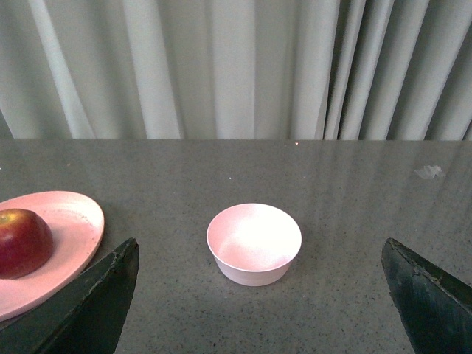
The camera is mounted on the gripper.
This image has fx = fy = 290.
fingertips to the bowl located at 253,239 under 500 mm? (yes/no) yes
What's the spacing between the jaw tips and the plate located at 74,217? roughly 449 mm
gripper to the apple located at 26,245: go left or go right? left
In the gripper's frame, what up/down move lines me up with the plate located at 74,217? down: 213 mm
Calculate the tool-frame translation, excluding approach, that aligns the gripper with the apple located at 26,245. left: 264 mm, down: 176 mm
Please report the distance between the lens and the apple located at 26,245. roughly 355 mm
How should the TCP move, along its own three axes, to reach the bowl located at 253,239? right: 16 mm, down: 218 mm, forward: 251 mm
